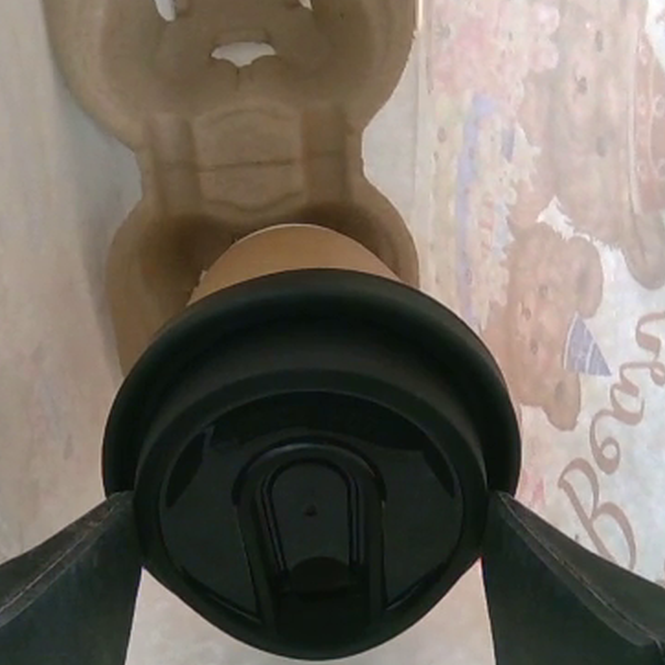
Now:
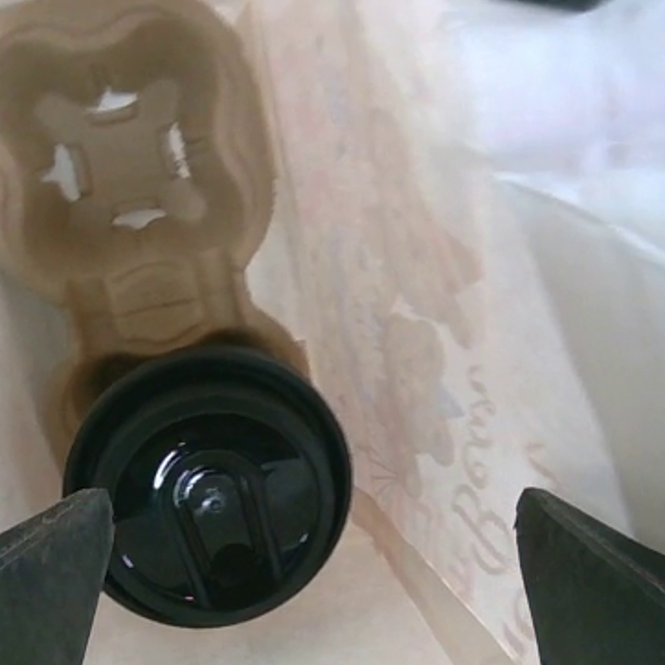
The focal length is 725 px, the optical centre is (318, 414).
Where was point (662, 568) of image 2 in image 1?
on the gripper
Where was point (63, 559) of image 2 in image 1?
on the gripper
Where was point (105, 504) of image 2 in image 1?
on the gripper
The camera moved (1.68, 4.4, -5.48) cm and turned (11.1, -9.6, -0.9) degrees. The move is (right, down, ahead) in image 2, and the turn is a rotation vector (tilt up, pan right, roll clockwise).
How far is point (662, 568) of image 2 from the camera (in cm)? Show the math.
In image 1: it moves with the camera, so can't triangulate
Estimated depth ~ 9.9 cm
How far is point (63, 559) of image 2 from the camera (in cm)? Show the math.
In image 1: it moves with the camera, so can't triangulate
Estimated depth ~ 12.3 cm
